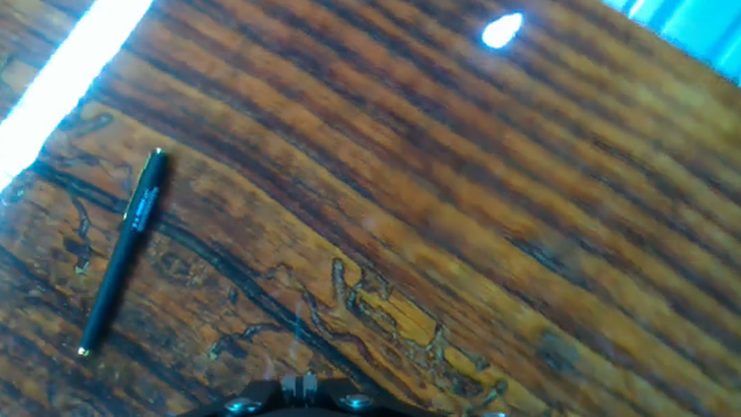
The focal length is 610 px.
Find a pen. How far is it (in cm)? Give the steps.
Position in the image: (145, 196)
Opposite edges: (89, 353), (161, 150)
Size in pixels = √((161 − 89)² + (353 − 150)²) = 215 px
Actual size ≈ 14.1 cm
Depth = focal length × actual size / size in pixels = 610 × 14.1 / 215 = 40.0 cm
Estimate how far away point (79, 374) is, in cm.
40.5
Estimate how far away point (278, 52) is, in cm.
39.2
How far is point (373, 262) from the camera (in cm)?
39.4
